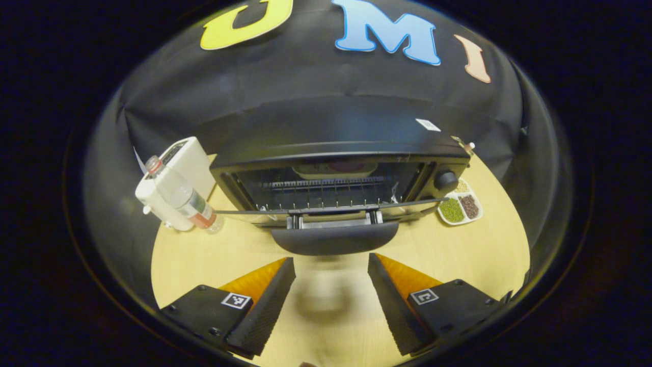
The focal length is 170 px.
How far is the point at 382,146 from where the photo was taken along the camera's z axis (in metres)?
0.16

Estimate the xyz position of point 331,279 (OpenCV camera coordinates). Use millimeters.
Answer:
(6, 166, 219)

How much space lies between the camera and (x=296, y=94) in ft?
1.43

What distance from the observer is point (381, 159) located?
0.15m

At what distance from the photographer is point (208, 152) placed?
1.905ft

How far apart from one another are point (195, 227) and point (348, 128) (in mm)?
422

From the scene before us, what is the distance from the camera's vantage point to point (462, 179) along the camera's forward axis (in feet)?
1.10

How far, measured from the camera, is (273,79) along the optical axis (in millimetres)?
376

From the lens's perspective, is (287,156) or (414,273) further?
(287,156)

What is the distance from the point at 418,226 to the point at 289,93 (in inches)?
21.13

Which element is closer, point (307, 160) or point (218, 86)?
point (307, 160)

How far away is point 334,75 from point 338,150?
0.41 m

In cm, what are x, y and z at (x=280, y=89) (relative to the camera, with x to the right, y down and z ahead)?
(-14.5, -34.5, 41.1)

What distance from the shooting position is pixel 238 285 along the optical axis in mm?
81

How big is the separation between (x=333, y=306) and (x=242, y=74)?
0.68 meters

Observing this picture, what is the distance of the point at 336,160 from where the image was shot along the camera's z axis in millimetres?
155

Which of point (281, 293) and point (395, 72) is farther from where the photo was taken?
point (395, 72)
